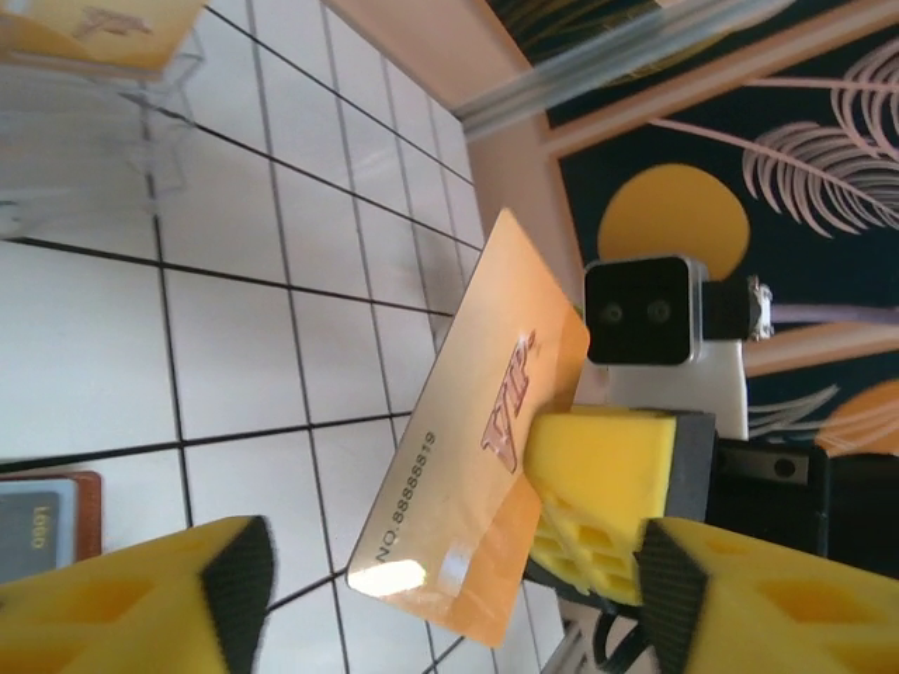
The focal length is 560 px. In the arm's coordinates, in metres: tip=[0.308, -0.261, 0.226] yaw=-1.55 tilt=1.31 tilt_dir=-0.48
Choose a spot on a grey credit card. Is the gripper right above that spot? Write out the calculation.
Grey credit card: pixel (38, 513)
Where the gripper would land: (393, 549)
Gap right in the image ≈ 0.025 m (measured parallel to the ground, though from here the point appears left of the landing spot)
Gap up in the image ≈ 0.033 m
Image right, in the arm's axes = (cos(yaw), sin(yaw)) = (cos(-1.55), sin(-1.55)) = (0.021, -1.000)
Image up, in the arm's axes = (-sin(yaw), cos(yaw)) = (1.000, 0.021)
Move = gap right × image right + gap up × image up = 0.025 × (0.021, -1.000) + 0.033 × (1.000, 0.021) = (0.034, -0.024) m
Target = tip + move = (0.308, -0.261) + (0.034, -0.024) = (0.342, -0.285) m
Length of the move = √(0.034² + (-0.024)²) = 0.042 m
Lined up (within 0.02 m)? 0.042 ≥ 0.02, so no
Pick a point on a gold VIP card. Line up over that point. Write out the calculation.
Gold VIP card: pixel (447, 534)
Where the gripper would land: (393, 549)
Gap right in the image ≈ 0.015 m
Gap up in the image ≈ 0.005 m
Image right, in the arm's axes = (cos(yaw), sin(yaw)) = (cos(-1.55), sin(-1.55)) = (0.021, -1.000)
Image up, in the arm's axes = (-sin(yaw), cos(yaw)) = (1.000, 0.021)
Move = gap right × image right + gap up × image up = 0.015 × (0.021, -1.000) + 0.005 × (1.000, 0.021) = (0.005, -0.015) m
Target = tip + move = (0.308, -0.261) + (0.005, -0.015) = (0.313, -0.276) m
Length of the move = √(0.005² + (-0.015)²) = 0.016 m
Lined up before moving (within 0.02 m)? 0.016 < 0.02, so yes
